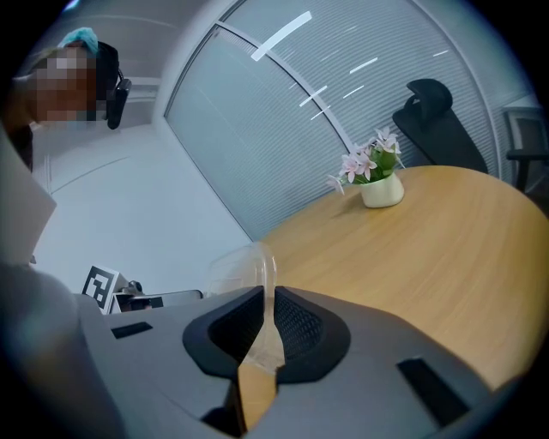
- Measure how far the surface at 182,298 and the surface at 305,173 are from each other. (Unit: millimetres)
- Approx. 801 millimetres
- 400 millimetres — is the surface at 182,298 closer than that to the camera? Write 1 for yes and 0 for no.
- 1
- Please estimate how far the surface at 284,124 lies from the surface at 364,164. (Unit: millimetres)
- Approx. 606 millimetres
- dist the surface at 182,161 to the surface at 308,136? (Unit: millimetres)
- Approx. 1194 millimetres
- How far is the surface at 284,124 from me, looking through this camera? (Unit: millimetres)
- Approx. 659 millimetres
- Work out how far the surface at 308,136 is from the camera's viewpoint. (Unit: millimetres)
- Approx. 646 millimetres
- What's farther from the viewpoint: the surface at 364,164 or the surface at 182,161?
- The surface at 182,161
